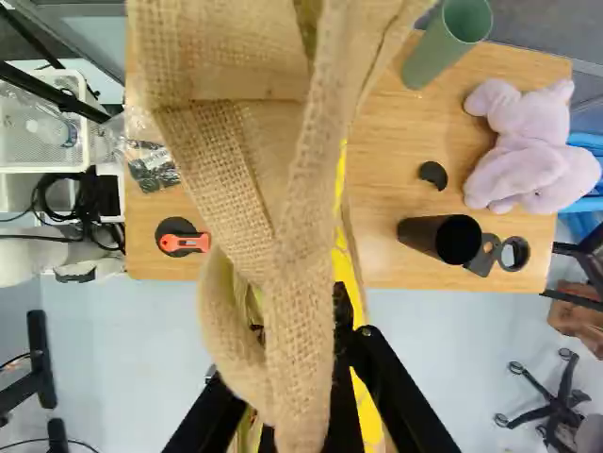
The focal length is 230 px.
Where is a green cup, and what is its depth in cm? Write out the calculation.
Position in the image: (462, 23)
Opposite edges: (429, 22), (459, 59)
Span in the image = √((459 − 429)² + (59 − 22)²) = 48 px
Actual span ≈ 7.9 cm
Depth = focal length × actual span / span in the image = 230 × 7.9 / 48 = 37.9 cm
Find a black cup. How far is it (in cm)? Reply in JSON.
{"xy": [448, 238], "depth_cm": 44.7}
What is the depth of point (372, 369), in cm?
11.3
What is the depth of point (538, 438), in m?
1.476
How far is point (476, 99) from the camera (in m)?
0.484
